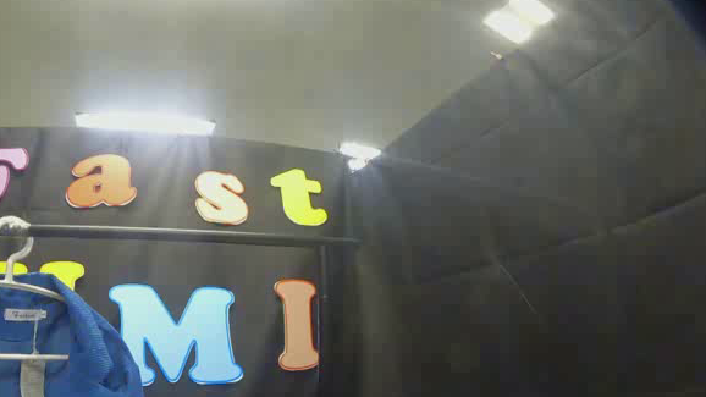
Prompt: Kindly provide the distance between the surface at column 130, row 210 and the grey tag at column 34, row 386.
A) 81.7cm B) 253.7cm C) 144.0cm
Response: A

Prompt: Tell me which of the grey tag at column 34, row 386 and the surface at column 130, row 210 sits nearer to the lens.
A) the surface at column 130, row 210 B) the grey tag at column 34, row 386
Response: B

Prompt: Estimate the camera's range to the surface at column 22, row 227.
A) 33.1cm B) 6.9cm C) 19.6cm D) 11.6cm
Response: A

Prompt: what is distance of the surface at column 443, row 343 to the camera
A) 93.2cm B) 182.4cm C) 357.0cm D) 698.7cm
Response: A

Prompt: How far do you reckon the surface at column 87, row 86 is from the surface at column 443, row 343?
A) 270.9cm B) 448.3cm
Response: A

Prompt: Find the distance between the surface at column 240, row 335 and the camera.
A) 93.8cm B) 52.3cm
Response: A

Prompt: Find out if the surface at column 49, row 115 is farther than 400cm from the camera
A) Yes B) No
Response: B

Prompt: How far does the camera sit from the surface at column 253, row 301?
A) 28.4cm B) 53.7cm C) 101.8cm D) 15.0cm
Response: C

